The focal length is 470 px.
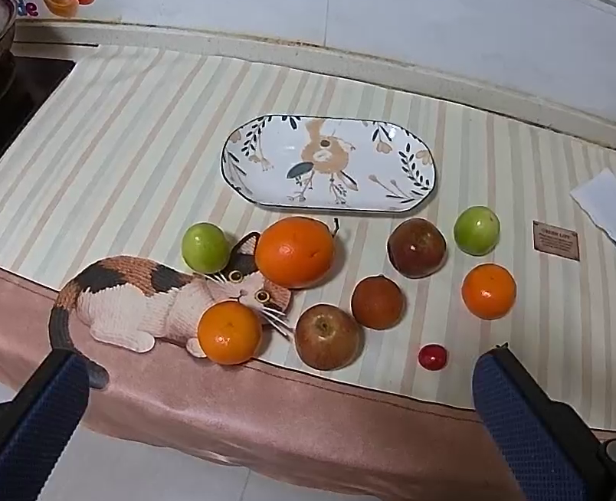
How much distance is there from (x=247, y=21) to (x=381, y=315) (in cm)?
50.9

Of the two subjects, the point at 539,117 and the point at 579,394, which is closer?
the point at 579,394

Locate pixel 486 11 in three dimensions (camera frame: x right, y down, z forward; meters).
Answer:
(0.259, -0.333, 0.571)

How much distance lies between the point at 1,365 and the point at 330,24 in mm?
684

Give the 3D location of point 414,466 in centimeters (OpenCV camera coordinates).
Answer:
(10.8, 21.6, 42.7)

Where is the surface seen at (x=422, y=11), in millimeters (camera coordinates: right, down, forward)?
(171, -340, 603)

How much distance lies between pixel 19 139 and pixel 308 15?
493 mm

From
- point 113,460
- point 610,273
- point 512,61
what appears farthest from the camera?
point 113,460

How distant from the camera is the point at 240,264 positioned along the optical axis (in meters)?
0.536

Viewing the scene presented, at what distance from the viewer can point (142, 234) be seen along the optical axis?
1.800ft

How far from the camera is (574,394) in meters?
0.467

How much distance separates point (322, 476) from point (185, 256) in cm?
28.8

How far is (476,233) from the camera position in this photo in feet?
1.724

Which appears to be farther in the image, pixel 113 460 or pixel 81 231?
pixel 113 460

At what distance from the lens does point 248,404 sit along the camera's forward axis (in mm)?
451

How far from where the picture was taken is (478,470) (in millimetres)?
423

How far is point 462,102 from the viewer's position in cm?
70.5

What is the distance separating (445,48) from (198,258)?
47.7 cm

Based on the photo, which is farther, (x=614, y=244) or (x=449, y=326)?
(x=614, y=244)

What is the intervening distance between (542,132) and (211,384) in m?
0.628

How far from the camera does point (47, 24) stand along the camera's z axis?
2.394 feet

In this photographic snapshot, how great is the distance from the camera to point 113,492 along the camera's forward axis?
3.395 ft

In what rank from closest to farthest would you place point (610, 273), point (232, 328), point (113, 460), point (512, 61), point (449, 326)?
point (232, 328)
point (449, 326)
point (610, 273)
point (512, 61)
point (113, 460)
